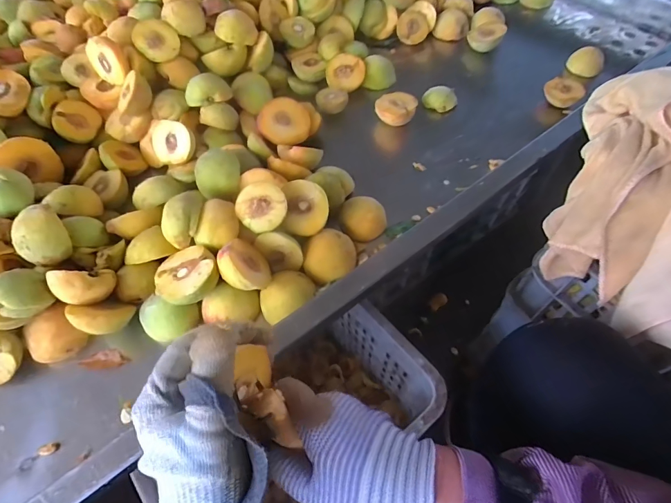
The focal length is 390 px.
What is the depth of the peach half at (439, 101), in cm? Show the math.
Edges: (421, 99), (457, 99)
Real size ≈ 5.7 cm
Size in pixels = 457 − 421 = 36 px
Distance = focal length × real size ÷ size in pixels = 390 × 5.7 ÷ 36 = 61.8 cm
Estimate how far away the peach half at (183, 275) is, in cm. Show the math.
Edges: (154, 275), (219, 275)
Real size ≈ 6.9 cm
Size in pixels = 219 − 154 = 65 px
Distance = focal length × real size ÷ size in pixels = 390 × 6.9 ÷ 65 = 41.4 cm
